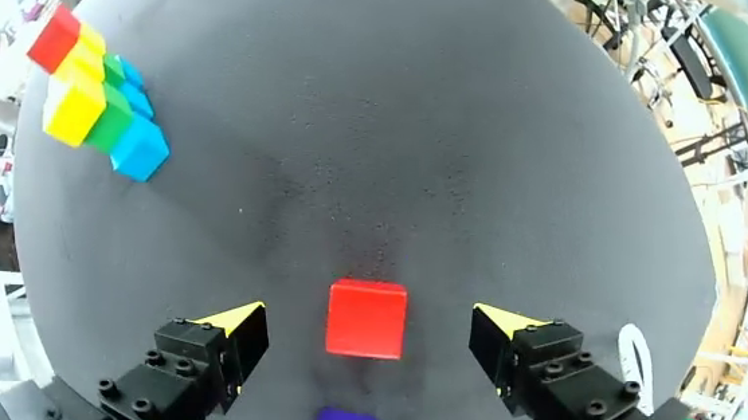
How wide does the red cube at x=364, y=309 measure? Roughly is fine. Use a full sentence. A gripper closing on the red cube at x=364, y=309 needs an opening of about 3 cm.
